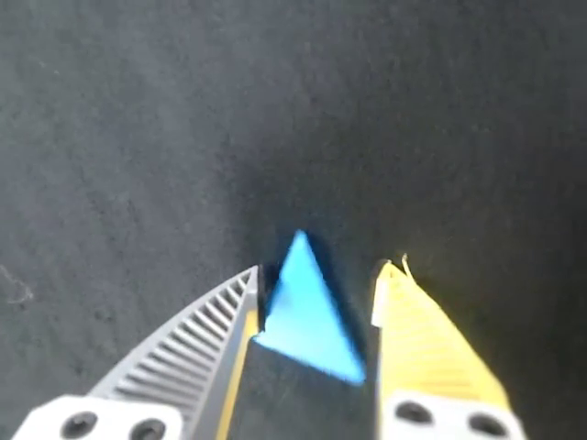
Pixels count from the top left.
Is point [422, 339] or the blue triangle at [307, 315] the nearer one? Answer in JSON.
Answer: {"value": "point [422, 339]"}
Camera distance of point [226, 338] (centimetres)? Answer in JSON.
Answer: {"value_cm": 9.7}
From where this photo was taken, how far away is point [459, 355] (centimetres)? Answer in JSON.
Answer: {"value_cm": 9.1}
Depth-wise, which is further back, point [332, 55] or point [58, 332]? Answer in JSON.
Answer: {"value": "point [58, 332]"}
